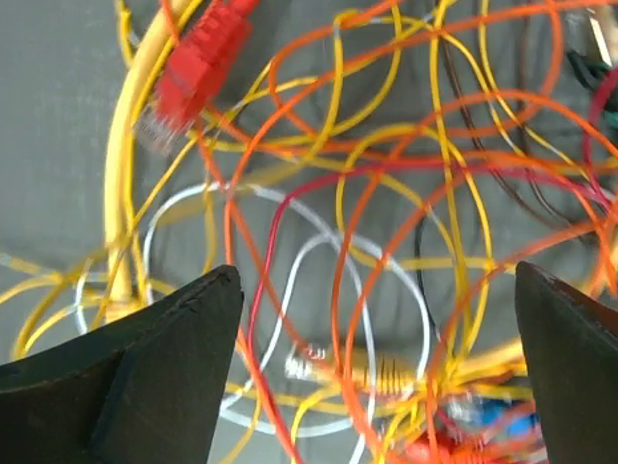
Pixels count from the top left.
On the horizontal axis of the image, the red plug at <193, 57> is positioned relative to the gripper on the left.
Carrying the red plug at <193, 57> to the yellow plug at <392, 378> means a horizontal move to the right in the frame.
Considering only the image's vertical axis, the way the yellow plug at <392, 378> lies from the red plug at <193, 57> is down.
